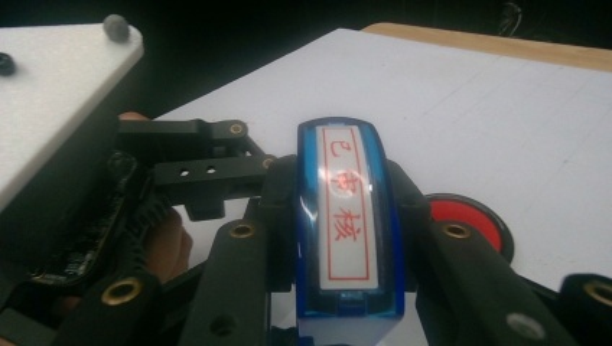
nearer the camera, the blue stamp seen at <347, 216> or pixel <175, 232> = blue stamp seen at <347, 216>
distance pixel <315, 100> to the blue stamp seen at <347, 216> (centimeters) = 31.1
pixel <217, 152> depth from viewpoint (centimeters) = 13.9
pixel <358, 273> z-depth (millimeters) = 73
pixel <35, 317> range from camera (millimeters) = 89
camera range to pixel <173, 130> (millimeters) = 126
